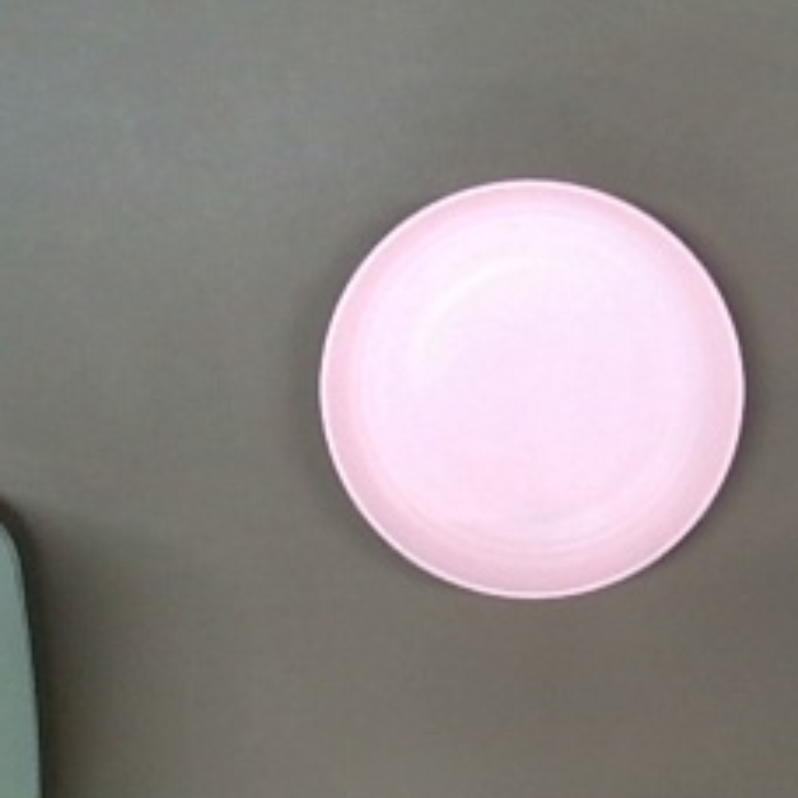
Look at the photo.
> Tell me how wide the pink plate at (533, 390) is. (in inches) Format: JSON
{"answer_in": 7.9}
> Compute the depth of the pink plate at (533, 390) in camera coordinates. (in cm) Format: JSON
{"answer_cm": 65.6}
